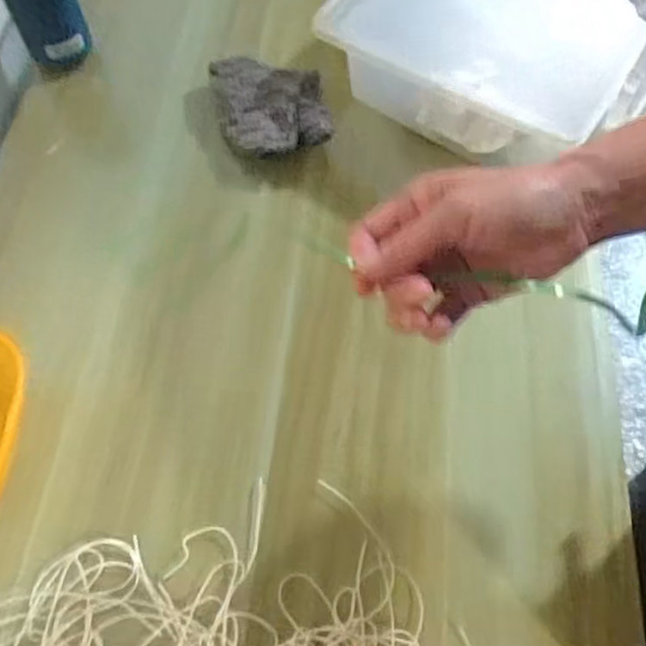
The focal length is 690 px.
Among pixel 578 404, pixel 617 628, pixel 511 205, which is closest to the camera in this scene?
pixel 511 205

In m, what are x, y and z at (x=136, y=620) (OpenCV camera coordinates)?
(-0.130, 0.209, 0.507)

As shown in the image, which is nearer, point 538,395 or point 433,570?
point 433,570

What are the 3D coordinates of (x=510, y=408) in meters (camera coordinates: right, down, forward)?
(0.160, 0.072, 0.579)

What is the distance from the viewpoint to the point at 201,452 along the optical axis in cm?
61.2

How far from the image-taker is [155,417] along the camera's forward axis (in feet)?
2.04

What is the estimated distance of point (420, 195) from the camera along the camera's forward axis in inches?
14.02

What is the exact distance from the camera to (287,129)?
659 millimetres

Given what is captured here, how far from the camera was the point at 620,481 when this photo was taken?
1.814 feet

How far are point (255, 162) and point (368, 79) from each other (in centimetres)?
14.0

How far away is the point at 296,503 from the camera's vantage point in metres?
0.57

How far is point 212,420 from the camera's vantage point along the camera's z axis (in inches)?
24.46

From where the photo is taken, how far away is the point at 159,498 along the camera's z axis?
0.60 meters

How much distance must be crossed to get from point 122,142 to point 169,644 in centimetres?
60.0

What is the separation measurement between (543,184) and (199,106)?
47.5 cm

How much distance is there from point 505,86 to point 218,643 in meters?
0.51

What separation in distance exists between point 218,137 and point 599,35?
1.268 feet

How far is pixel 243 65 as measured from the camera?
2.324 feet

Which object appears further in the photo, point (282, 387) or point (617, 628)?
point (282, 387)

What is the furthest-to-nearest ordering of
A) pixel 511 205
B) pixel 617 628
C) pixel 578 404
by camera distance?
1. pixel 578 404
2. pixel 617 628
3. pixel 511 205

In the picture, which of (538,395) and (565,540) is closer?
(565,540)

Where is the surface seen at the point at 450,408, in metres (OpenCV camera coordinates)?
(0.107, 0.071, 0.575)

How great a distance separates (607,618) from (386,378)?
24.1 cm
